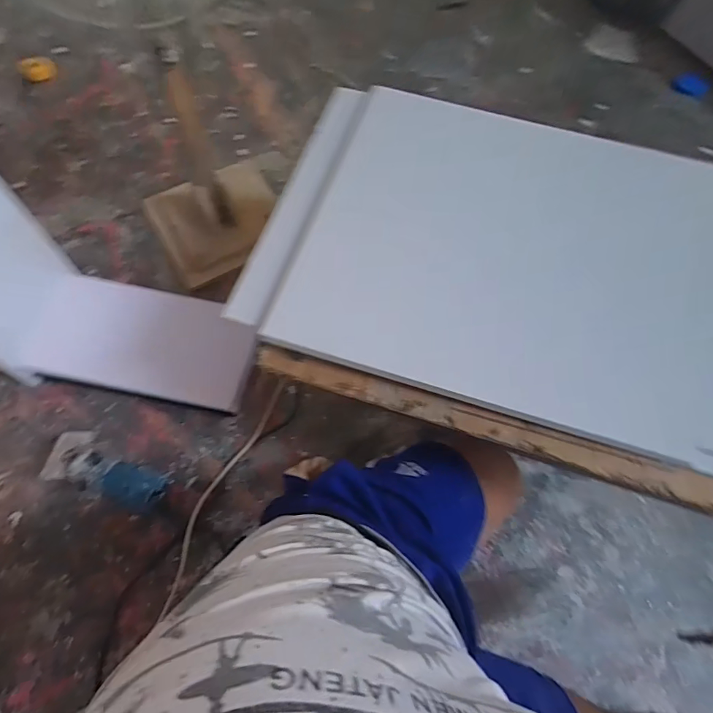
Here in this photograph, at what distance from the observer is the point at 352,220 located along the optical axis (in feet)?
2.667

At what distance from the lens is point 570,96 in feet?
4.764

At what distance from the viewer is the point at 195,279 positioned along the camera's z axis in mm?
1109

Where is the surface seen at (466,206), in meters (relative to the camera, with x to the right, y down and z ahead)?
(0.189, -0.259, 0.759)

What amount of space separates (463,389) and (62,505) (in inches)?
33.48

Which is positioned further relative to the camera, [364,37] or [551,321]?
[364,37]

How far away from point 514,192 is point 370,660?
709 mm

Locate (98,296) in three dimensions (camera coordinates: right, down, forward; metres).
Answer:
(-0.582, -0.134, 0.994)

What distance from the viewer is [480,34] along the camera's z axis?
60.21 inches

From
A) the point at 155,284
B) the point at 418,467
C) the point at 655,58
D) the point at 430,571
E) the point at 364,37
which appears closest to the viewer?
the point at 430,571

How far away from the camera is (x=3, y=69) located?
1.455 m

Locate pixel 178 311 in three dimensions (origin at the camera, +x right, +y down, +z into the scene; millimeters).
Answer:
(-435, -110, 1077)

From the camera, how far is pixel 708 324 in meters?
0.560

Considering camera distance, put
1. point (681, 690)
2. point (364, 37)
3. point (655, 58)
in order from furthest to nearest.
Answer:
point (364, 37) → point (655, 58) → point (681, 690)

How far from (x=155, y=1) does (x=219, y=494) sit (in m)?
1.843

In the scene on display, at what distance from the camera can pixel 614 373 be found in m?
0.693

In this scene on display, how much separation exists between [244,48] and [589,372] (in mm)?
1546

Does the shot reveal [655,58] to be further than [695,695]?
Yes

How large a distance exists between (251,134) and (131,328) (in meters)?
0.703

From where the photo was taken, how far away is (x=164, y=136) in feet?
4.442

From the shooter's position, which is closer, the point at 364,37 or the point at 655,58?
the point at 655,58

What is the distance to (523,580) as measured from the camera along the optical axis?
2.678 ft

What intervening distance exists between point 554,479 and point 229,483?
668mm
